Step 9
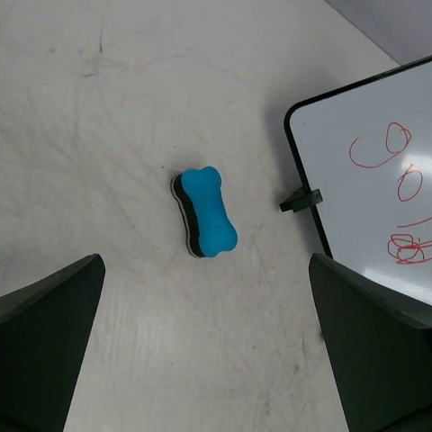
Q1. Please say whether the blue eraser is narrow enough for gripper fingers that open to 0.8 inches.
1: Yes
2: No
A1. 2

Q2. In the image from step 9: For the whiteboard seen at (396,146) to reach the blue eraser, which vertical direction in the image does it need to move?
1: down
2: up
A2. 1

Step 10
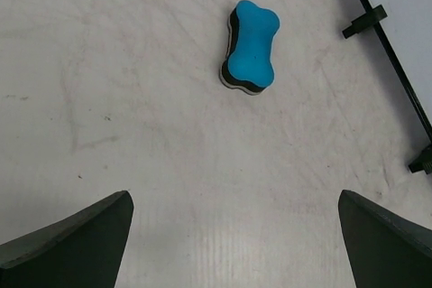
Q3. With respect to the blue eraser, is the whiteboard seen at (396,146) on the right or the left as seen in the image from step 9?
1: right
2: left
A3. 1

